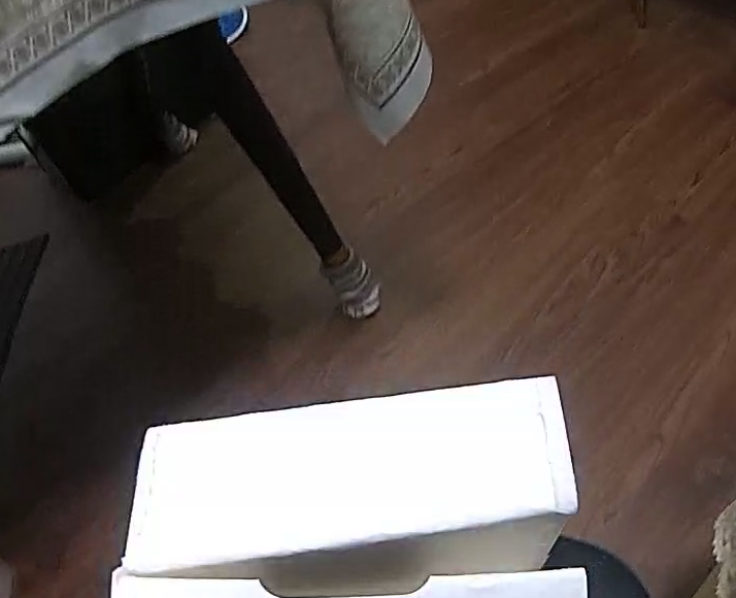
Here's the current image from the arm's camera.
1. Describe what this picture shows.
A white box is in the foreground above a brown wood floor, with a dark slanted leg ending in a striped grey and white covering behind it and a patterned cloth hanging at the top.
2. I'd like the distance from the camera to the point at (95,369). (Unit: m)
0.791m
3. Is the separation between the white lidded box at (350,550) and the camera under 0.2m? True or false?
True
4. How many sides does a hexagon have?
A hexagon has six sides.
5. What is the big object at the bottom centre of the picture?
A white box
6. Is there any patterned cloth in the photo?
Yes, a cloth with a patterned border hangs at the top.
